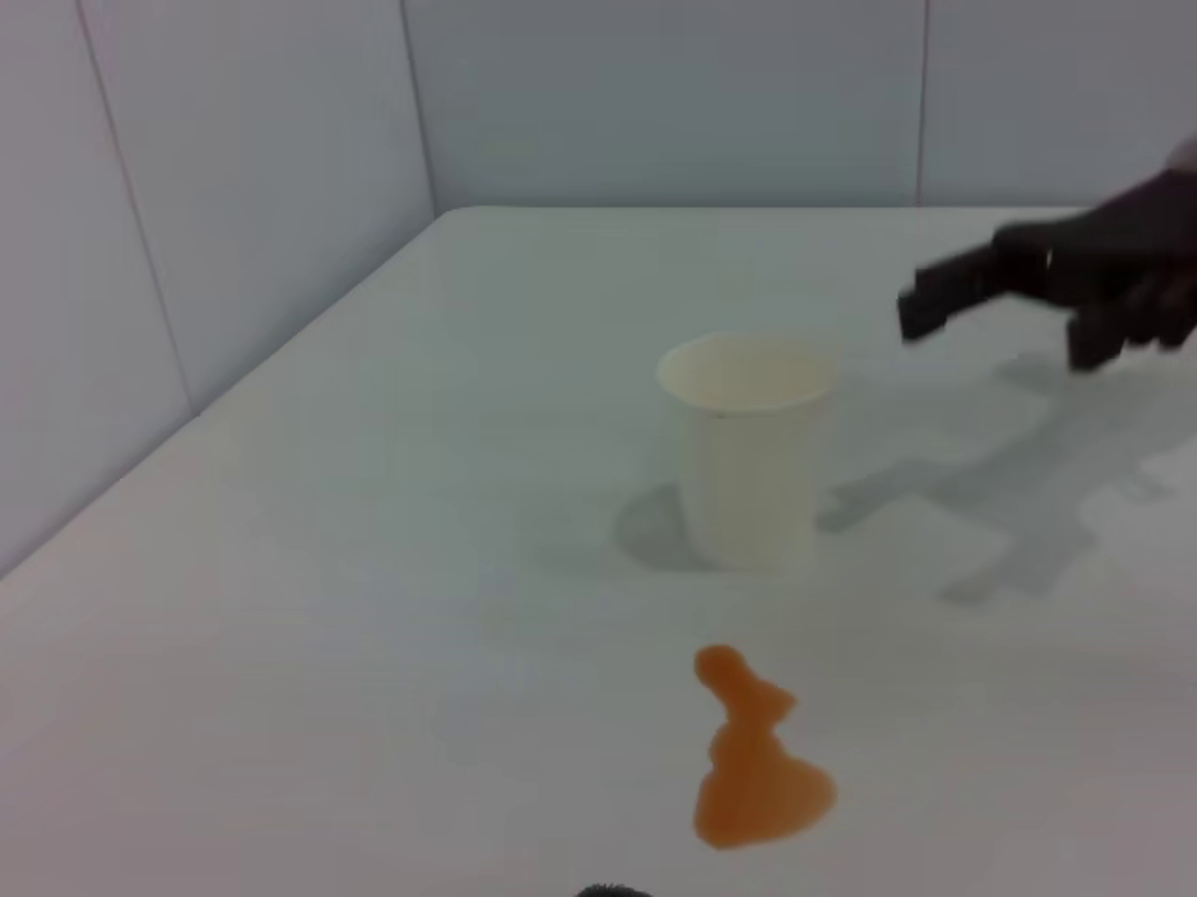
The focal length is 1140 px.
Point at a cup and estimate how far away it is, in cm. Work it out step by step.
Position in the image: (752, 449)
Endpoints: (746, 333), (746, 570)
Size in pixels = 570 - 333 = 237 px
True size ≈ 9.9 cm
Depth = focal length * true size / size in pixels = 1140 * 9.9 / 237 = 47.6 cm
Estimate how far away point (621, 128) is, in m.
0.884
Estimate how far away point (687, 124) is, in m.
0.872
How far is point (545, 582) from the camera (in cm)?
47.0
